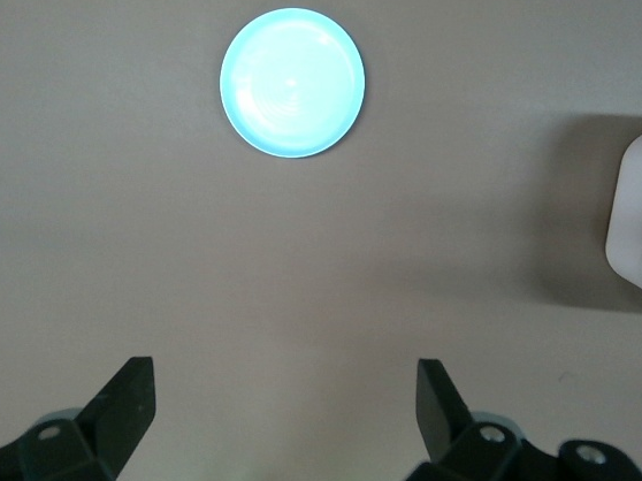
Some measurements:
Input: Any idea how wide the blue plate located at (292, 81) is?
A. 12.3cm B. 8.2cm C. 18.5cm
Output: C.
